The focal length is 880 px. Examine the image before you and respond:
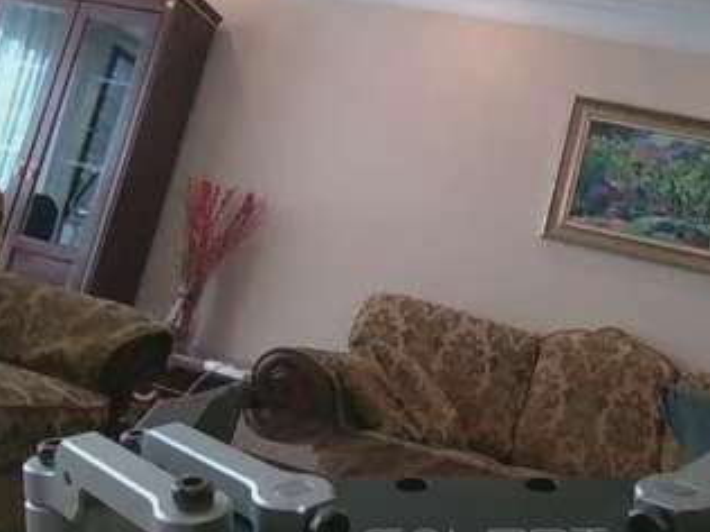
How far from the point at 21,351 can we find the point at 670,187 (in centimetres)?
252.5

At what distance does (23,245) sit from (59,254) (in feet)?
0.614

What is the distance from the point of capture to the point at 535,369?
337.3cm

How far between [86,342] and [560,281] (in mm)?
1972

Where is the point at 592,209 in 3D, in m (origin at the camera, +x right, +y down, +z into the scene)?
(1.000, -0.238, 3.637)

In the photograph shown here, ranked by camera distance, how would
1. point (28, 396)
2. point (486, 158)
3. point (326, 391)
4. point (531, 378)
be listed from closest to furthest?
1. point (28, 396)
2. point (326, 391)
3. point (531, 378)
4. point (486, 158)

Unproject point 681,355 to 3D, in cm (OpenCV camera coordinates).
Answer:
(131.2, 36.0, 347.4)

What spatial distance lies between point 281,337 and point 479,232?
3.132ft

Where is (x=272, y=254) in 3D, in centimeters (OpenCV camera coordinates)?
(-36.1, -5.6, 398.8)

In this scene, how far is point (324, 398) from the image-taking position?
9.587 feet

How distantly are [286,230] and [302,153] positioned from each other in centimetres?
35.9

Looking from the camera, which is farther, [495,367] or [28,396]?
[495,367]

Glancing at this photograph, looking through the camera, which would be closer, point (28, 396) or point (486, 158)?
point (28, 396)

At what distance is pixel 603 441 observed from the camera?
3.204 m

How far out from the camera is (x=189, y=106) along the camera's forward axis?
4167 mm

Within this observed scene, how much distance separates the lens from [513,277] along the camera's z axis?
369.5 cm

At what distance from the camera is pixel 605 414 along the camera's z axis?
3.230 m

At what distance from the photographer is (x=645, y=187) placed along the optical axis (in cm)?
358.6

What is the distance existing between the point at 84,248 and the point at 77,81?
778mm

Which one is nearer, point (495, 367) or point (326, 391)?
point (326, 391)

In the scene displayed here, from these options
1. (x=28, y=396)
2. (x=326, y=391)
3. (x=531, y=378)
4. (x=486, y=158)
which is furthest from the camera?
(x=486, y=158)

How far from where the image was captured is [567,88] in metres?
3.740

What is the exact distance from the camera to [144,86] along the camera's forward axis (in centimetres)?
381.4
